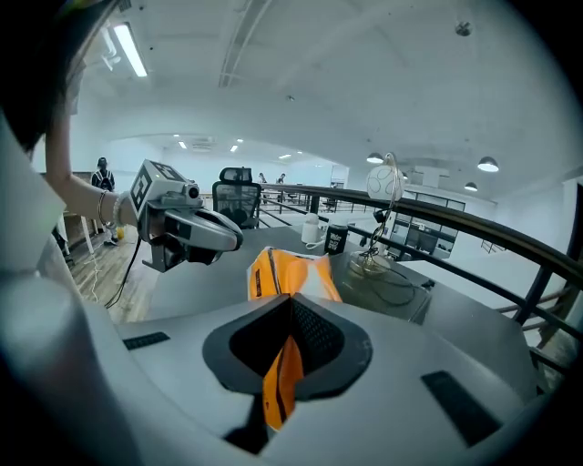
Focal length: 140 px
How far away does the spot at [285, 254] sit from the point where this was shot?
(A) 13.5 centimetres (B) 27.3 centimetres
A
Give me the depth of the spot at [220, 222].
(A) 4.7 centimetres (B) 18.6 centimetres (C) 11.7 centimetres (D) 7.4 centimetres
B
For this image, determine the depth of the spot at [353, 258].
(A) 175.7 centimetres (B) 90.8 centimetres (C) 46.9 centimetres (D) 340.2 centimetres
C
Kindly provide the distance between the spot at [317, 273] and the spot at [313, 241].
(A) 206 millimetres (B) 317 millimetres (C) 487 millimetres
C
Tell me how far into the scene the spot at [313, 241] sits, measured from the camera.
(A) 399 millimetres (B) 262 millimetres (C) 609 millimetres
C
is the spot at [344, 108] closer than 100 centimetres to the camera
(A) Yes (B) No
B
